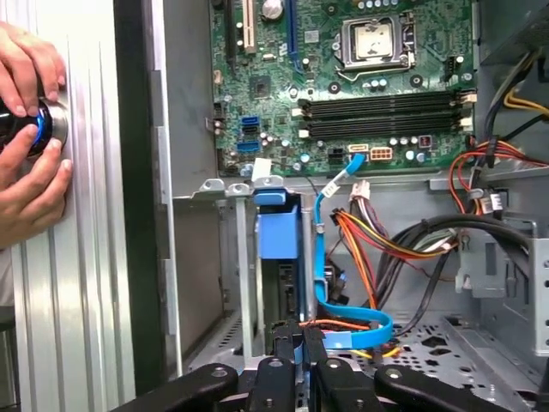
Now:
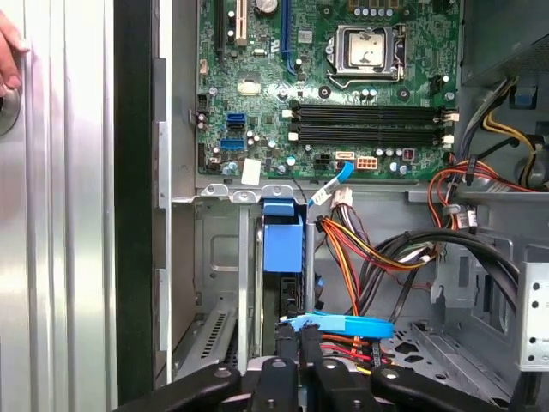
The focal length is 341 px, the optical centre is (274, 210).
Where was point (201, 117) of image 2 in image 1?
[217, 123]
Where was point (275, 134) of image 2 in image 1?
[289, 133]
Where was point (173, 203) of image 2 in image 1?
[176, 200]
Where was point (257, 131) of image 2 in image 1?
[271, 132]
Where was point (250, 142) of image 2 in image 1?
[264, 142]
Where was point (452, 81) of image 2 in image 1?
[469, 61]
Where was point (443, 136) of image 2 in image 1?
[460, 119]
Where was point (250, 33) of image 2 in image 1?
[259, 40]
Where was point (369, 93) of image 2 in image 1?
[379, 83]
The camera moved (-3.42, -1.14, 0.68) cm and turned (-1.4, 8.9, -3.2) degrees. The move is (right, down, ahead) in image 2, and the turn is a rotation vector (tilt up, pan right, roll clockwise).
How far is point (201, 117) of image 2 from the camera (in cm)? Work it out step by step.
Same point in image 1: (217, 123)
Lens distortion: small
Without the rotation = (217, 123) rotated by (1.4, -8.9, 3.2) degrees = (166, 106)
Shift in x = 166 - 201 = -35 px
Pixels from centre = 166 - 274 = -108 px
Depth = (focal length * move right - pixels from centre * move ahead) / shift = (341 * (-3.42) - (-108) * 0.68) / (-35) = (-1166.22 - (-73.44)) / (-35) = -1092.78 / (-35) = 31.2 cm
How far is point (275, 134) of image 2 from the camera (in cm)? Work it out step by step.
Same point in image 1: (289, 133)
Lens distortion: small
Without the rotation = (289, 133) rotated by (1.4, -8.9, 3.2) degrees = (240, 123)
Shift in x = 240 - 275 = -35 px
Pixels from centre = 240 - 274 = -34 px
Depth = (focal length * move right - pixels from centre * move ahead) / shift = (341 * (-3.42) - (-34) * 0.68) / (-35) = (-1166.22 - (-23.12)) / (-35) = -1143.1 / (-35) = 32.7 cm
